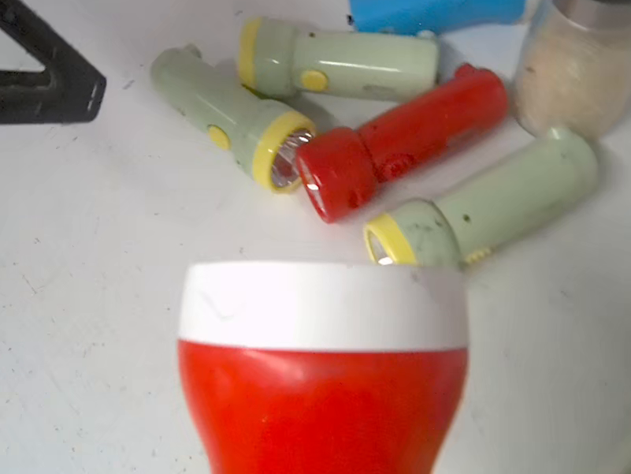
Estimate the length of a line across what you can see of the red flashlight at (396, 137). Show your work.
Actual size ≈ 12.4 cm
Endpoints: (306, 190), (499, 78)
Apparent size = sqrt((499 - 306)^2 + (190 - 78)^2) = 223 px
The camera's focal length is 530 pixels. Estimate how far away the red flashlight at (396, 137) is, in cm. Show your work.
Depth = focal length * actual size / apparent size = 530 * 12.4 / 223 = 29.5 cm
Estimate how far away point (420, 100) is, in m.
0.298
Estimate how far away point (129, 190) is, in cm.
34.5
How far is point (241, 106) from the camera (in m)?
0.308
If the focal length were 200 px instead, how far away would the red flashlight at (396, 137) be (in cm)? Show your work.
Depth = focal length * actual size / apparent size = 200 * 12.4 / 223 = 11.1 cm
